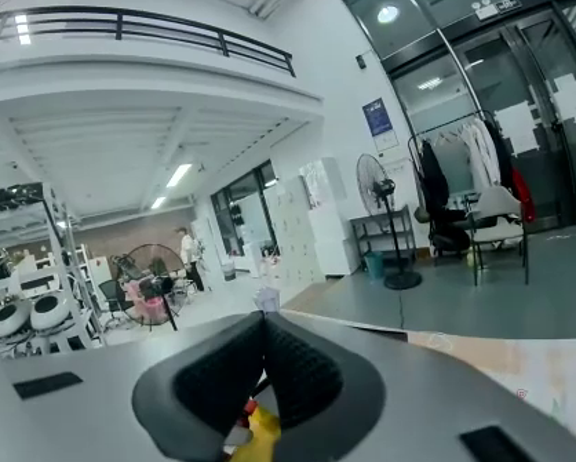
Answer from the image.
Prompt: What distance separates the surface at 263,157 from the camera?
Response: Depth: 429.5 cm.

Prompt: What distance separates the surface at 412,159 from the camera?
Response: Depth: 245.1 cm.

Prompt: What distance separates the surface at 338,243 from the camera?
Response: Depth: 300.6 cm.

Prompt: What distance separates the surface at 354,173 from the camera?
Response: Depth: 306.1 cm.

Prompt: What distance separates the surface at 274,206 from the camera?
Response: Depth: 374.9 cm.

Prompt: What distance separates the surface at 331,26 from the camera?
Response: Depth: 245.1 cm.

